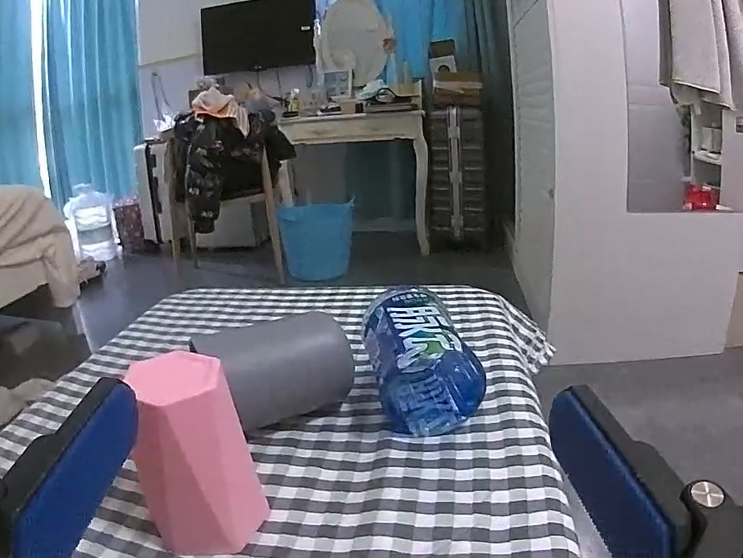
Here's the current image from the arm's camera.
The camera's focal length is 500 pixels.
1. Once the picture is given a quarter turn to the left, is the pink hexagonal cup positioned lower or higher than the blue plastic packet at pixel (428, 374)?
Lower
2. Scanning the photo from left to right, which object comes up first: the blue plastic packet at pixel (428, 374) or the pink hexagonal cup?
The pink hexagonal cup
